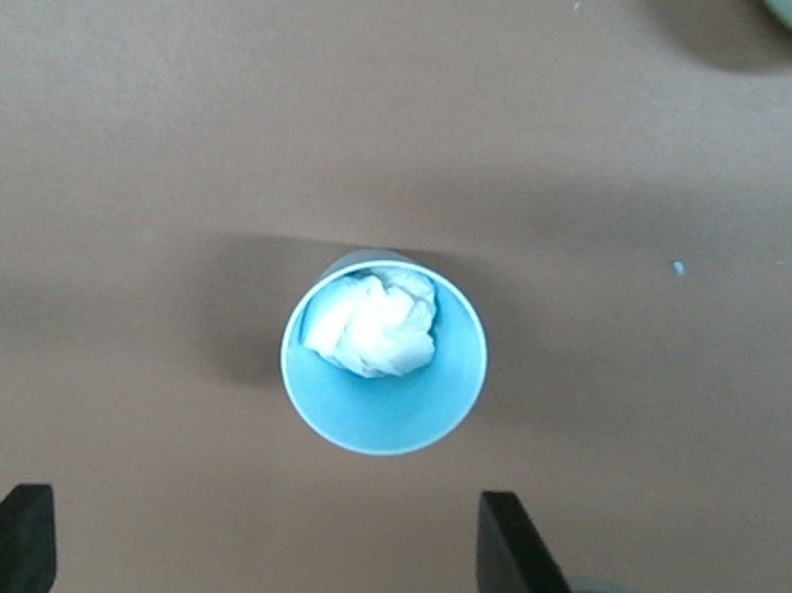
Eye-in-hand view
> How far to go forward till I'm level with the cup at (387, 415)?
about 0.137 m
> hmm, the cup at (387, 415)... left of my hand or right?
right
